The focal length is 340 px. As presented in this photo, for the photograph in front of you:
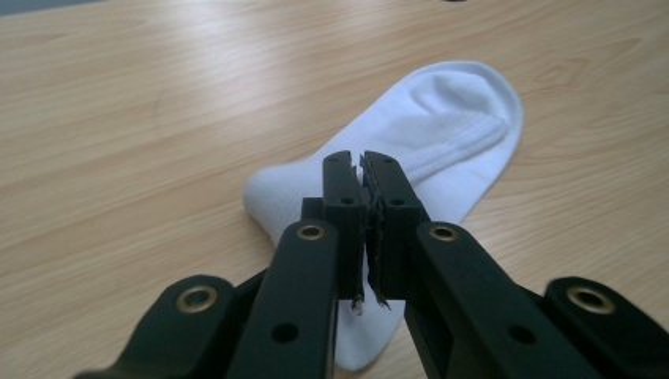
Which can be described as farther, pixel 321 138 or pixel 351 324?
pixel 321 138

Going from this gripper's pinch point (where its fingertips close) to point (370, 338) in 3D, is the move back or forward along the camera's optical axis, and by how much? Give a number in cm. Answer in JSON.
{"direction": "forward", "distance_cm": 2.2}

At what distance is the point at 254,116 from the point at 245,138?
0.02 metres

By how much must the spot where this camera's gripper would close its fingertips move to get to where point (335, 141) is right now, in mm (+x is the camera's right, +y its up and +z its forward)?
(-4, 22, 84)

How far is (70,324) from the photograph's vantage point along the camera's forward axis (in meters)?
0.13

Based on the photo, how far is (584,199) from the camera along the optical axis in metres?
0.18

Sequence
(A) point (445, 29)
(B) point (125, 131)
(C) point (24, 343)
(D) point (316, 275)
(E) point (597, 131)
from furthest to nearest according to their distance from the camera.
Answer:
(A) point (445, 29) > (E) point (597, 131) > (B) point (125, 131) > (C) point (24, 343) > (D) point (316, 275)

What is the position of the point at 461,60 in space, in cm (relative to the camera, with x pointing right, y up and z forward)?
(8.8, 9.0, 23.8)

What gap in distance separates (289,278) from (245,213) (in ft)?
0.34

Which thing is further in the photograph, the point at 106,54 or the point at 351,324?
the point at 106,54

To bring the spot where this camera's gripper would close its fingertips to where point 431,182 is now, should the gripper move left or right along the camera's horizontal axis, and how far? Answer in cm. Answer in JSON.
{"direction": "right", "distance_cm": 4.5}

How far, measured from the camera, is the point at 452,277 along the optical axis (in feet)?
0.21

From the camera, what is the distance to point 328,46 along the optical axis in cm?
24.8

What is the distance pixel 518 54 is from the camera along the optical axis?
0.853 feet

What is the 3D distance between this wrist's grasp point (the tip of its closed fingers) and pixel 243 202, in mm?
69

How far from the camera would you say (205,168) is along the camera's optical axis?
17.6 cm

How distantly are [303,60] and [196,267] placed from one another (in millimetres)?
157

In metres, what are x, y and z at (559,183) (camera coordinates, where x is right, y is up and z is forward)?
(0.123, 0.003, 0.187)

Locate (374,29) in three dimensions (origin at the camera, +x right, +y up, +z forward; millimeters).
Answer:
(31, 126, 267)

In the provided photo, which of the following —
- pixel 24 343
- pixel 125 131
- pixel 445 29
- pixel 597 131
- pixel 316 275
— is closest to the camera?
pixel 316 275

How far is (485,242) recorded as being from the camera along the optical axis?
0.533 feet

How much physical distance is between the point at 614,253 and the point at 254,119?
0.651 feet

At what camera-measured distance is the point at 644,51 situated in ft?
0.91

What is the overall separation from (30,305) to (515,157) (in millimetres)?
239

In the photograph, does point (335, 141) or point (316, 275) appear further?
point (335, 141)

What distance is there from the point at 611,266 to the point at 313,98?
17.9cm

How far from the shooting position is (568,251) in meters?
0.16
